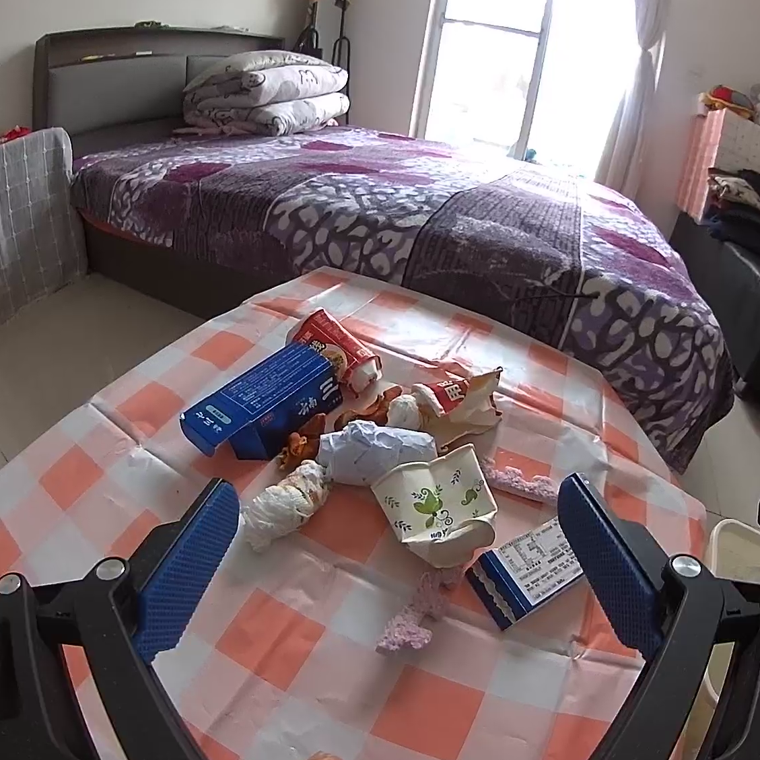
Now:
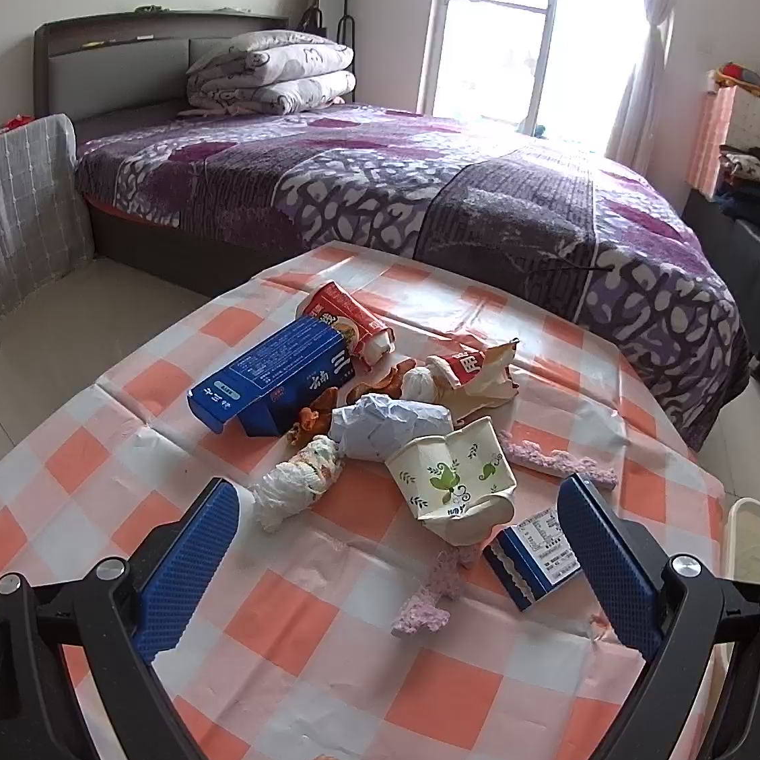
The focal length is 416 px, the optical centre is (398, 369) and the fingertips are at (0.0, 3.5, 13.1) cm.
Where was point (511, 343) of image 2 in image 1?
[495, 372]
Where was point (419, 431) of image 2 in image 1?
[404, 458]
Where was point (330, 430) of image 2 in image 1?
[318, 455]
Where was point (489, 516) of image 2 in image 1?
[471, 540]
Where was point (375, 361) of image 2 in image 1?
[363, 388]
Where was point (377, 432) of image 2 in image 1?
[363, 458]
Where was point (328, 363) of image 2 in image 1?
[316, 389]
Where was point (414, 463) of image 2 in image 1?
[398, 488]
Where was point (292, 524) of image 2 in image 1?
[280, 545]
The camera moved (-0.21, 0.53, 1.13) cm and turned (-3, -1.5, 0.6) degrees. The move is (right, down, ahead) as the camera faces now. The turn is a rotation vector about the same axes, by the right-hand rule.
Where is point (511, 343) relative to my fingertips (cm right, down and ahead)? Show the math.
In image 1: (495, 372)
Lens distortion: small
With the camera's turn undone = (495, 372) rotated by (3, 1.5, -0.6) degrees = (507, 349)
Parallax in y = 349 - 343 = 6 px, too small to triangulate
Estimated depth ≈ 36.1 cm
Right of the camera ≈ 10.1 cm
Down from the camera ≈ -2.3 cm
Offset = (right, down, depth) - fingertips = (10.1, -2.3, 36.1) - (0.0, 3.5, 13.1) = (10.1, -5.8, 23.0) cm
Would the fingertips close on that exact spot? no
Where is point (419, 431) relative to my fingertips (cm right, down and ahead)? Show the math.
In image 1: (404, 458)
Lens distortion: small
With the camera's turn undone = (404, 458) rotated by (3, 1.5, -0.6) degrees = (416, 435)
Parallax in y = 435 - 431 = 4 px, too small to triangulate
Estimated depth ≈ 31.0 cm
Right of the camera = (x - centre x) · depth / focal length = (419 - 398) · 31.0 / 416 = 1.6 cm
Down from the camera = (y - centre y) · depth / focal length = (431 - 369) · 31.0 / 416 = 4.6 cm
Offset = (right, down, depth) - fingertips = (1.6, 4.6, 31.0) - (0.0, 3.5, 13.1) = (1.6, 1.1, 17.9) cm
Would the fingertips close on that exact spot? no
